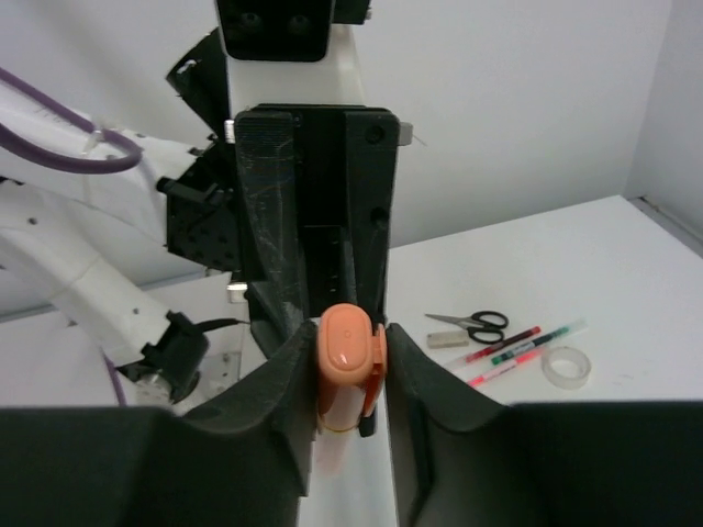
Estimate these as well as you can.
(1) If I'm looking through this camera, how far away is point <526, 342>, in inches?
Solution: 22.2in
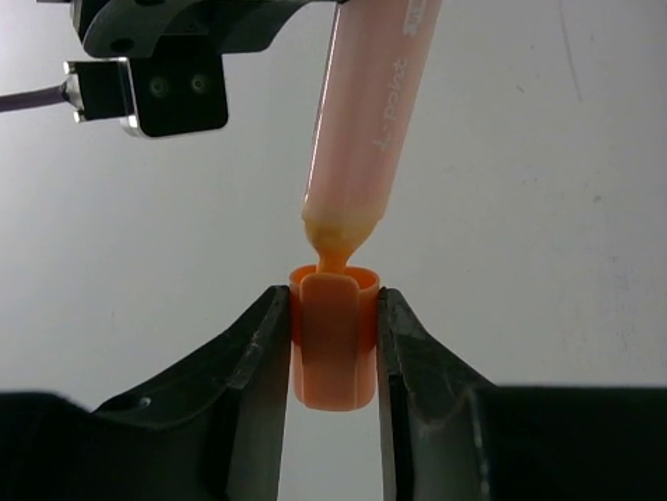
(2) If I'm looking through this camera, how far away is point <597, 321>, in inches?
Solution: 24.7in
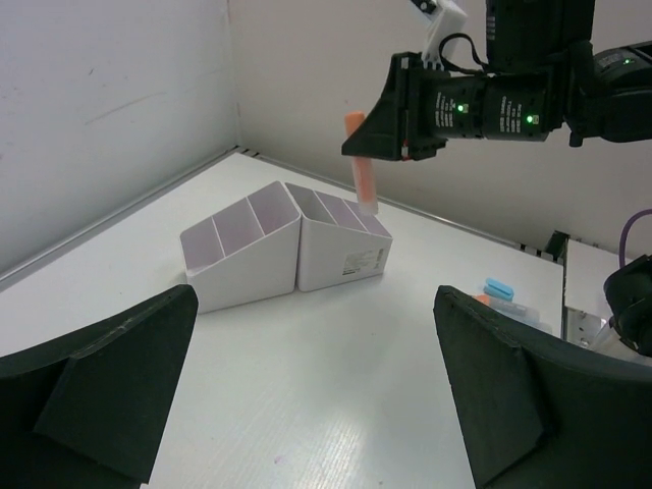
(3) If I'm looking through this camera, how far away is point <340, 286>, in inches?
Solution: 23.4in
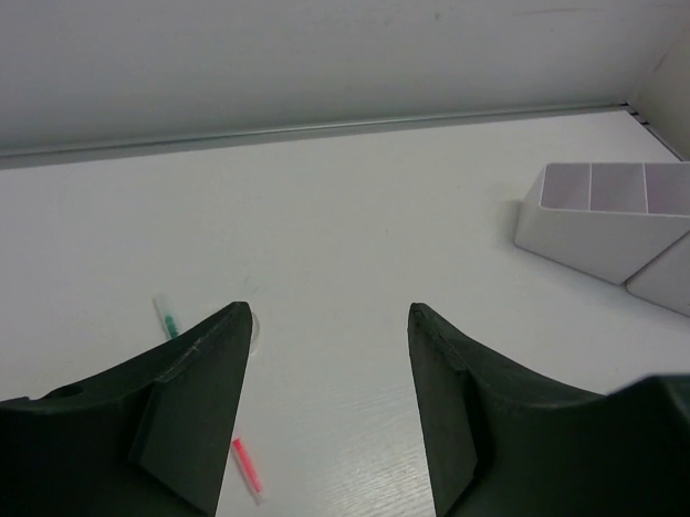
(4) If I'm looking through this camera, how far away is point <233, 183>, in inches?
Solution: 21.3in
